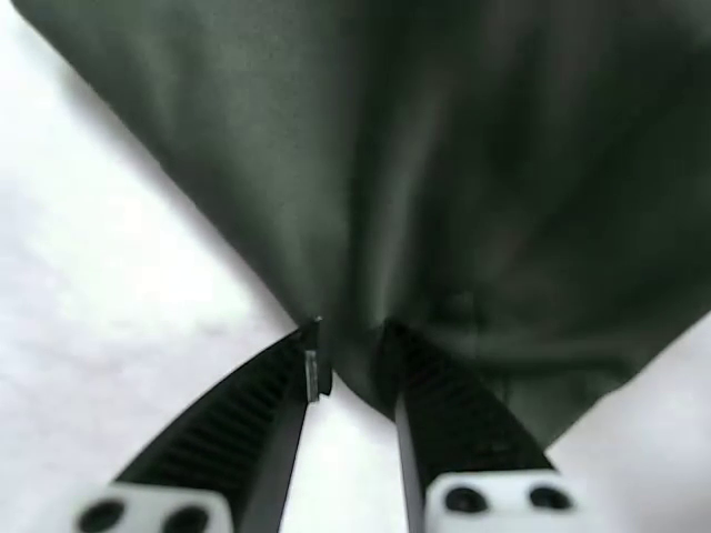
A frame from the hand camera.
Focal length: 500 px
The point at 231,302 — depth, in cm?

13.8

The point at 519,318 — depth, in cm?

13.3

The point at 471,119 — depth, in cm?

12.4

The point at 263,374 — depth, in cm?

10.7

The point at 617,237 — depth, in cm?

12.8

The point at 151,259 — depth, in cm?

13.7

